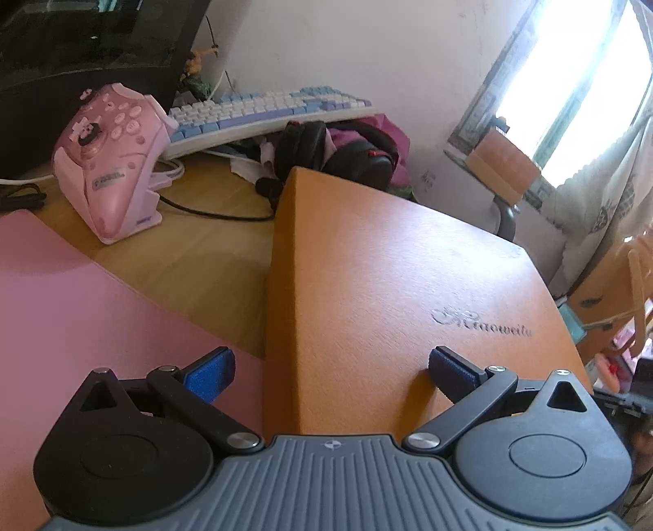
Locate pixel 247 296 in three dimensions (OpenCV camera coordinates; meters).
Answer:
(-0.063, 0.012, 0.216)

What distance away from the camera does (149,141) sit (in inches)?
6.41

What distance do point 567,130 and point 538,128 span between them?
0.084 metres

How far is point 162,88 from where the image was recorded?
32.1cm

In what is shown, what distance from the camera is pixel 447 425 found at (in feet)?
0.214

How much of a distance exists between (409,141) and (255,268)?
0.531 m

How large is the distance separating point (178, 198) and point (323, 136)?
0.644ft

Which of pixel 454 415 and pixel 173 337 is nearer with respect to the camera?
pixel 454 415

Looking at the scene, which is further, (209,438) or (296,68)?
(296,68)

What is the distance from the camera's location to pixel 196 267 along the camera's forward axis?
21.1 centimetres

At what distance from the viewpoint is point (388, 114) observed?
599mm

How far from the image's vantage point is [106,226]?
160mm

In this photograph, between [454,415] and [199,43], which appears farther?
[199,43]

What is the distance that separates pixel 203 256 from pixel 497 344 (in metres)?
0.218

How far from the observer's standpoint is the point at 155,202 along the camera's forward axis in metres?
0.221

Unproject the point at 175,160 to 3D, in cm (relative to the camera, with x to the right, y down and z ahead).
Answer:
(-19.1, -14.4, 31.2)

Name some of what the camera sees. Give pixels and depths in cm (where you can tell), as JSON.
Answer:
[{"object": "large orange box", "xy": [392, 278]}, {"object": "pink game controller", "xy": [110, 155], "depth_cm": 14.8}, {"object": "wooden desk", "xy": [196, 253], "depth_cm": 22.3}, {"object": "keyboard", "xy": [261, 110], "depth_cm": 37.1}, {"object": "pink mat", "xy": [82, 319], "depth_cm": 13.1}]

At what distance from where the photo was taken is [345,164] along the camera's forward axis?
34.3cm
